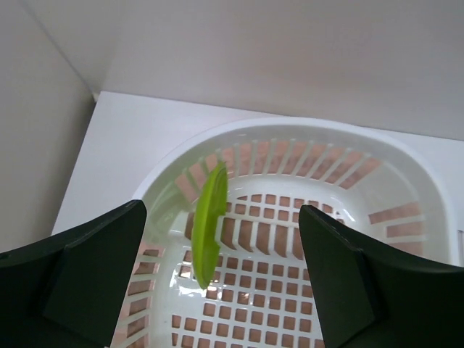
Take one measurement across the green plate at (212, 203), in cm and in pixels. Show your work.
True size ≈ 12.7 cm
Opposite edges: (198, 283), (217, 165)
Size in the image = √((217 − 198)² + (283 − 165)²) = 120 px
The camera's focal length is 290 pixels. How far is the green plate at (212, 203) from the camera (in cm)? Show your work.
Distance from the camera = focal length × true size / size in the image = 290 × 12.7 / 120 = 30.7 cm
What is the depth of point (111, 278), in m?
0.11
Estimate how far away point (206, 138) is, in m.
0.30
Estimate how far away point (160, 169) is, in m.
0.29
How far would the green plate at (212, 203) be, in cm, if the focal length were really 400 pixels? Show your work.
Distance from the camera = focal length × true size / size in the image = 400 × 12.7 / 120 = 42.3 cm
